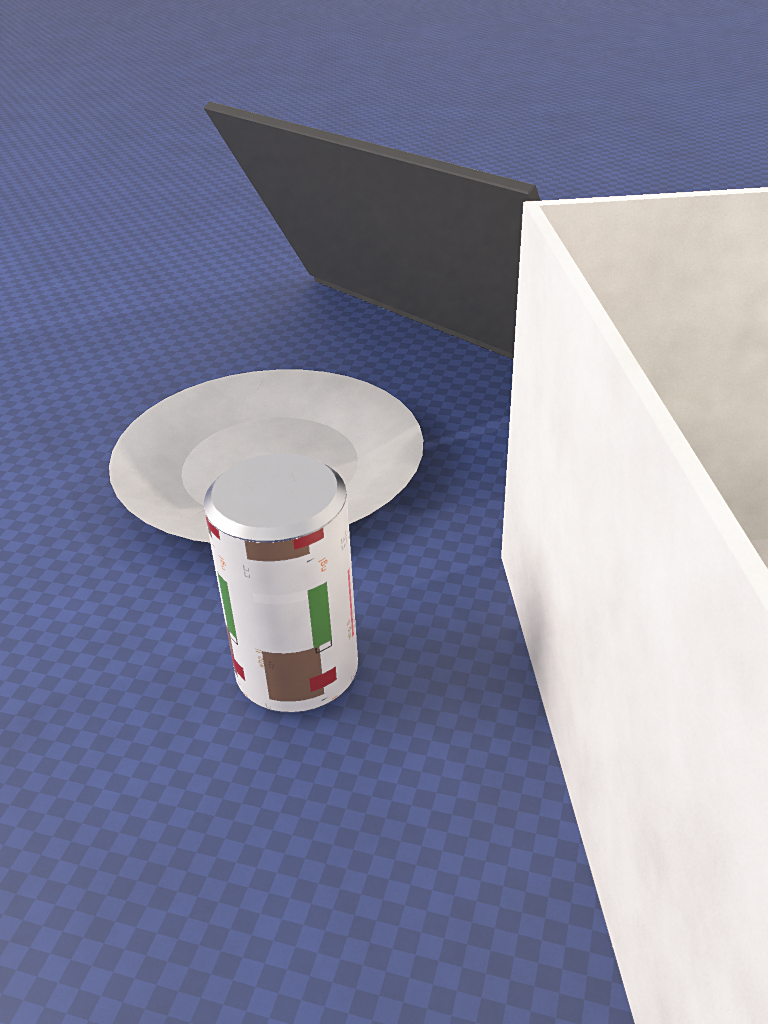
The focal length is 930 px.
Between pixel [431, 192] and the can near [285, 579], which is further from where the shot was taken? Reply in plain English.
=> Between the can near [285, 579] and pixel [431, 192], the object deeper in the scene is pixel [431, 192].
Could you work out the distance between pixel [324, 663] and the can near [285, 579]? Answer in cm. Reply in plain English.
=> The actual distance between pixel [324, 663] and the can near [285, 579] is close to 6.2 centimetres.
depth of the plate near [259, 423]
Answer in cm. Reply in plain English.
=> The plate near [259, 423] sits 69.5 centimetres from the camera.
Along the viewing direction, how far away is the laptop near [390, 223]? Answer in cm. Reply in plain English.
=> Looking through the camera, the laptop near [390, 223] is about 70.6 centimetres away.
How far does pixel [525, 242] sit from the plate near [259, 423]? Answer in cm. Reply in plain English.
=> The distance separating the plate near [259, 423] and pixel [525, 242] is roughly 30.8 centimetres.
